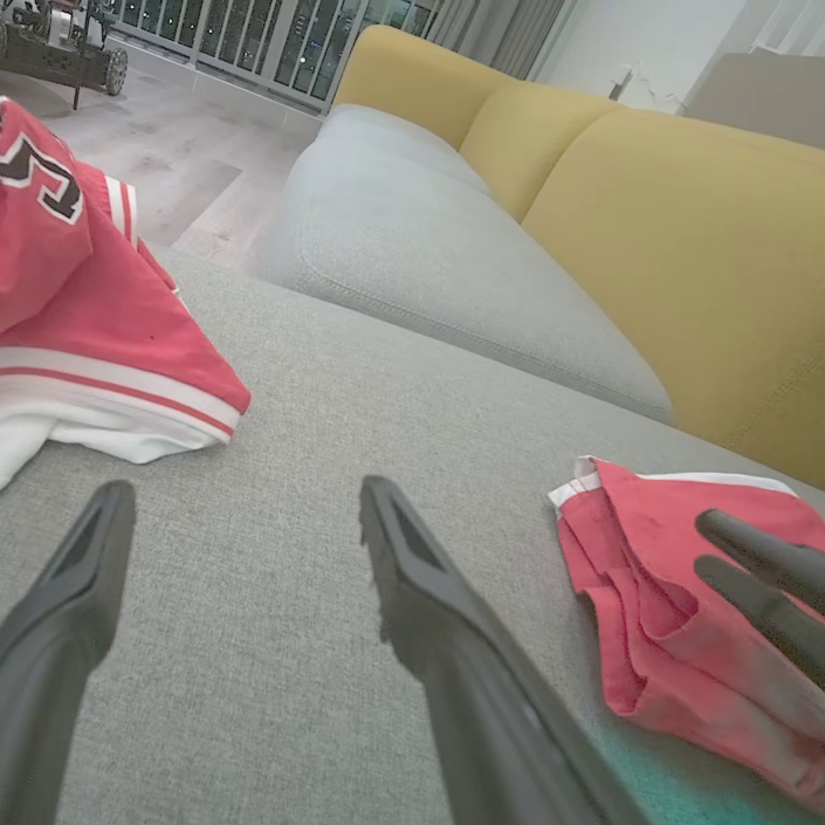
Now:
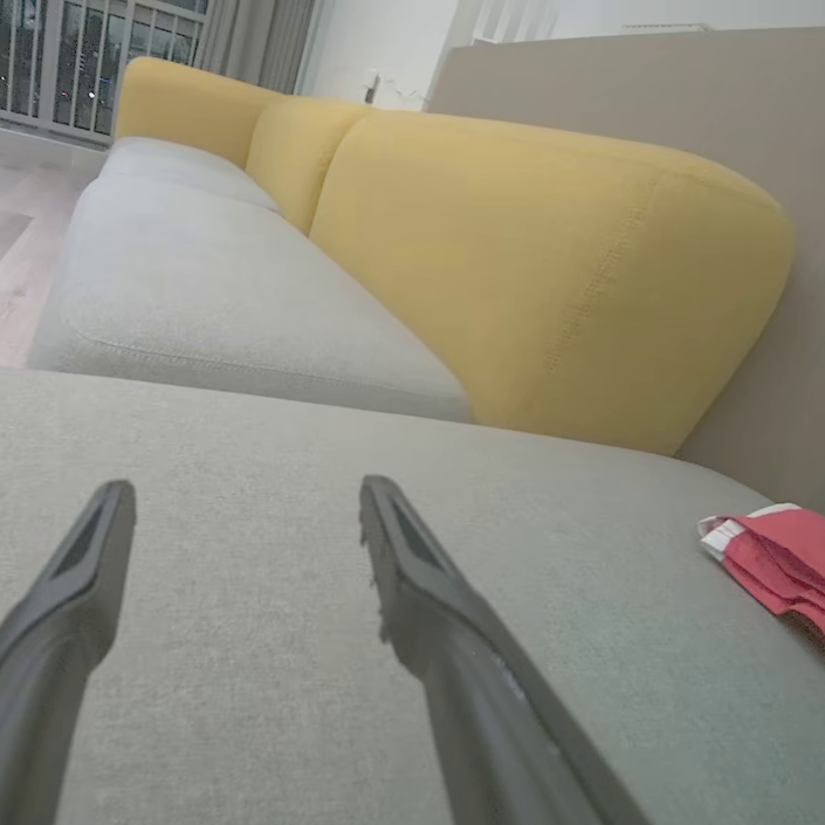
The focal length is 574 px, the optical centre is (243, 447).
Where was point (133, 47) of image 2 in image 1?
[366, 15]
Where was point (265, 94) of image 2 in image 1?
[497, 76]
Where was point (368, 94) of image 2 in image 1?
[614, 90]
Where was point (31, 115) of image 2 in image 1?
[254, 72]
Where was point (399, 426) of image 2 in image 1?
[616, 409]
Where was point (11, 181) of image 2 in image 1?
[225, 133]
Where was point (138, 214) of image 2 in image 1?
[366, 176]
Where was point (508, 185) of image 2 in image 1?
[773, 202]
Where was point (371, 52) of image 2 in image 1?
[628, 45]
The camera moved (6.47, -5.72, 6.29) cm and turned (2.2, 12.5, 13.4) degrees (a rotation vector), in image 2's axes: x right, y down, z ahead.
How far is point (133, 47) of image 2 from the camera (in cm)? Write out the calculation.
Same point in image 1: (366, 15)
Lens distortion: too large to triangulate
Depth ≈ 337.2 cm
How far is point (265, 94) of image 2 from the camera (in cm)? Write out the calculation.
Same point in image 1: (497, 76)
Lens distortion: too large to triangulate
Depth ≈ 261.7 cm
